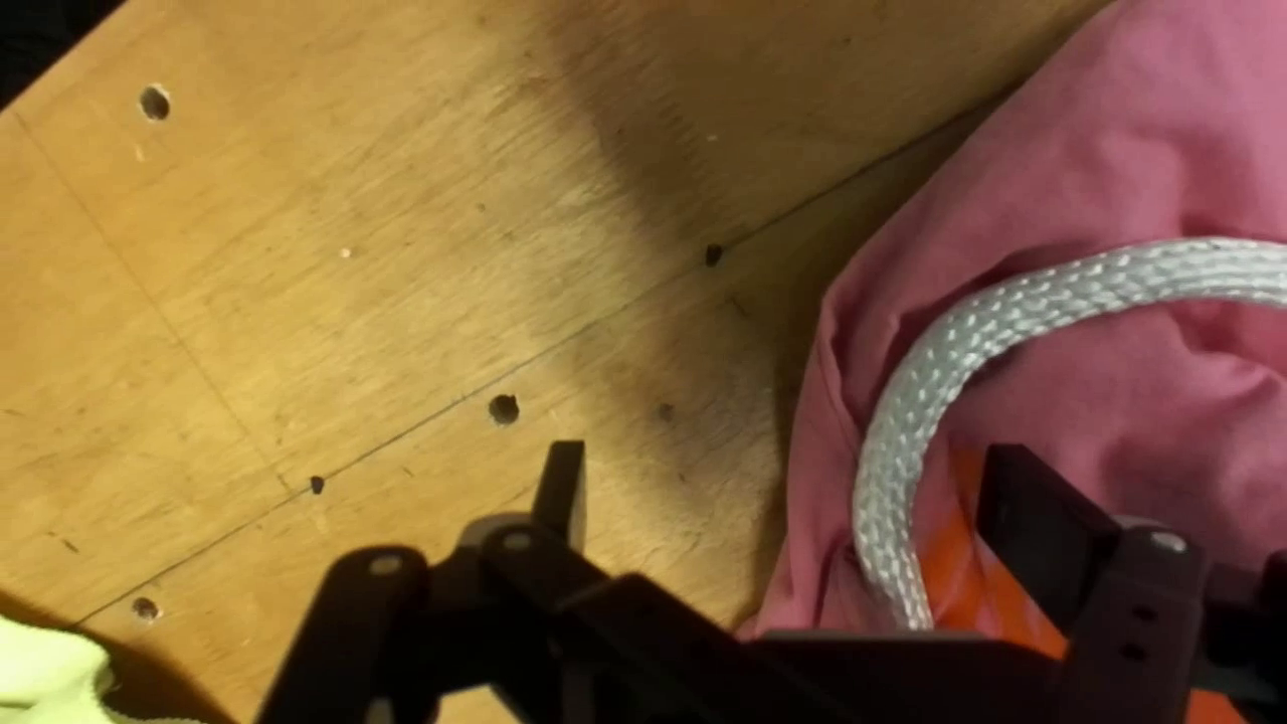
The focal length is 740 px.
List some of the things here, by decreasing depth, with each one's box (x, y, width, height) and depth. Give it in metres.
- yellow cloth: [0, 616, 144, 108]; 0.265 m
- orange cloth: [919, 450, 324, 274]; 0.175 m
- white braided rope: [852, 237, 435, 392]; 0.160 m
- pink cloth: [754, 0, 533, 632]; 0.154 m

